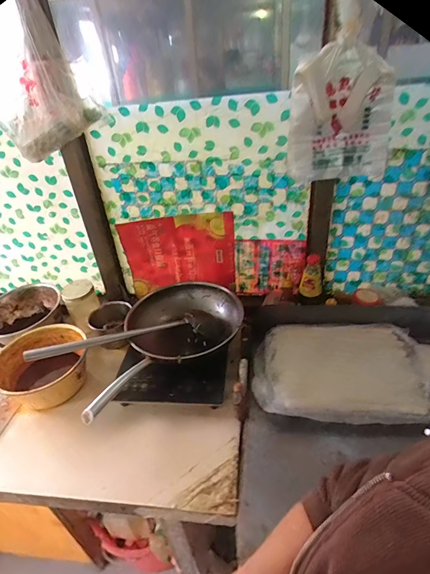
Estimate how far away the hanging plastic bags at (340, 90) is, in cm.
75.3
